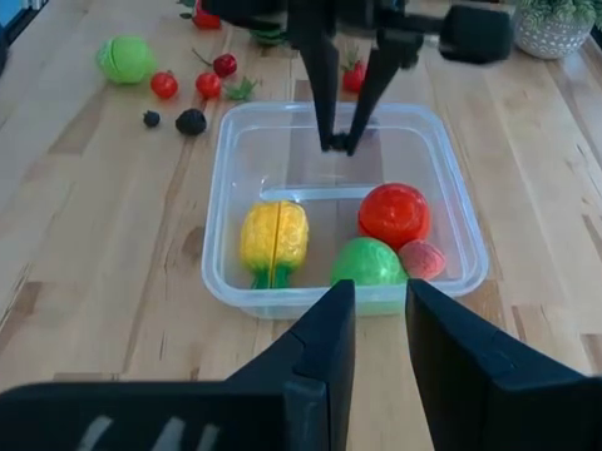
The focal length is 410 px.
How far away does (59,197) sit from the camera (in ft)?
1.099

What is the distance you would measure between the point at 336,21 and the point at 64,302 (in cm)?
25.0

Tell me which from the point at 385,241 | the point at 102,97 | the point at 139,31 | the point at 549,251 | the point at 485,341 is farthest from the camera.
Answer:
the point at 139,31

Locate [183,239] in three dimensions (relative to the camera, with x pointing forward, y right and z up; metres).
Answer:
(0.314, -0.086, -0.011)

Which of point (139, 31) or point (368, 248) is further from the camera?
point (139, 31)

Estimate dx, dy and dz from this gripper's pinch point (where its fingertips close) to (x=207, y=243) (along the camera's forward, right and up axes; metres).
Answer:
(0.134, -0.075, 0.009)

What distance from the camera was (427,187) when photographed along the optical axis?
31.1 cm

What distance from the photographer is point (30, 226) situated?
12.55 inches

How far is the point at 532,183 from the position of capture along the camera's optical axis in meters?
0.356

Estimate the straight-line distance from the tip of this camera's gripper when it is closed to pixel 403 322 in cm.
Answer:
18.4

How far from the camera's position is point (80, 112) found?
1.300 feet

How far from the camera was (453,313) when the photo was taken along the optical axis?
0.080 metres

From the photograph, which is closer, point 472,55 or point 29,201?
point 472,55

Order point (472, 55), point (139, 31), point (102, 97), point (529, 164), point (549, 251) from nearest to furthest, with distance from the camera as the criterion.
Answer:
point (472, 55)
point (549, 251)
point (529, 164)
point (102, 97)
point (139, 31)

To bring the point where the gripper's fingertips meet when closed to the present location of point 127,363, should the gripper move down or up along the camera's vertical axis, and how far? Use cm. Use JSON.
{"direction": "down", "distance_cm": 6.5}

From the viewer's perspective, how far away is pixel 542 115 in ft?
1.358

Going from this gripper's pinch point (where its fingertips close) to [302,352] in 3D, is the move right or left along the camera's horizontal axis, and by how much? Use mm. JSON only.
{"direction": "left", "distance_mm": 22}

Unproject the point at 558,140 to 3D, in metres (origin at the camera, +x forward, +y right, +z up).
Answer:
(0.390, 0.264, 0.087)

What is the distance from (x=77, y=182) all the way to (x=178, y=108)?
0.377ft

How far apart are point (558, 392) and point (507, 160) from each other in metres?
0.384

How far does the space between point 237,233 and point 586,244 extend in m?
0.286

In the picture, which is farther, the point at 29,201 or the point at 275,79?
the point at 275,79

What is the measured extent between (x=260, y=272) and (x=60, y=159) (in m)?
0.209

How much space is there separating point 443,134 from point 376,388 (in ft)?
0.611

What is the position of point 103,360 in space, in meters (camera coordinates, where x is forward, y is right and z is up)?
(0.262, -0.120, -0.083)

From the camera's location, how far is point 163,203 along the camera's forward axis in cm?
33.3

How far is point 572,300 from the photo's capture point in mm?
287
